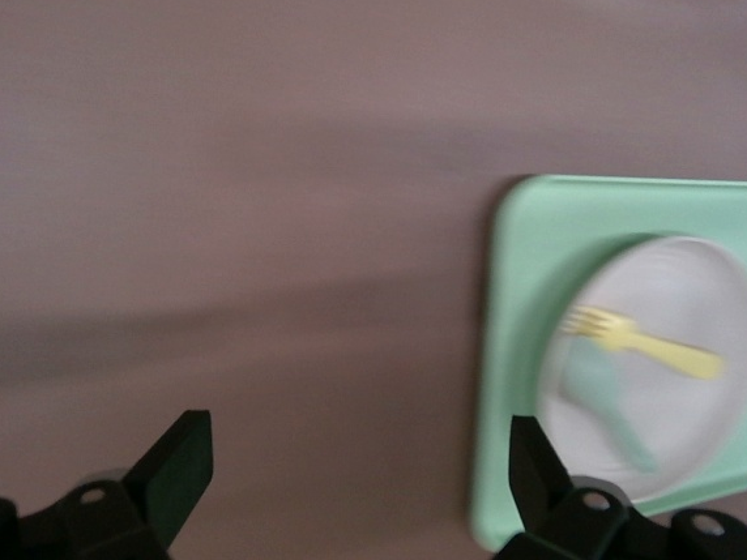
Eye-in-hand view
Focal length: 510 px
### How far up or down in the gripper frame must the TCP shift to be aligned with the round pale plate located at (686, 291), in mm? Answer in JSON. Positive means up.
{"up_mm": 16}

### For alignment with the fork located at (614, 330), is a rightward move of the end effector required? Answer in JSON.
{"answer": true}

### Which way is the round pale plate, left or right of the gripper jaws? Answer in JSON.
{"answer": "right"}

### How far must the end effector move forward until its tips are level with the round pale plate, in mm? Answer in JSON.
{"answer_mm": 204}

